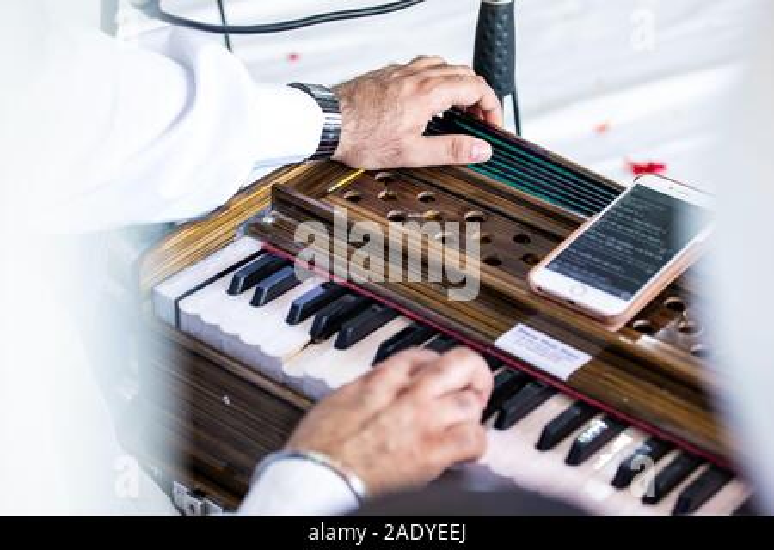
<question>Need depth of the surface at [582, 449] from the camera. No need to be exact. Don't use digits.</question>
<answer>one hundred forty-four centimetres</answer>
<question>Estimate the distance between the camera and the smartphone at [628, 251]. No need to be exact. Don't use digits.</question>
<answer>one hundred fifty-seven centimetres</answer>
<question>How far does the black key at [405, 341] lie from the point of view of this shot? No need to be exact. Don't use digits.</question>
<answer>one hundred fifty-three centimetres</answer>
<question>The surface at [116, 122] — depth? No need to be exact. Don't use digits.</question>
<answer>one hundred sixty-two centimetres</answer>
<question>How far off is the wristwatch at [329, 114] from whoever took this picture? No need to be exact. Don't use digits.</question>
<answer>one hundred seventy-one centimetres</answer>
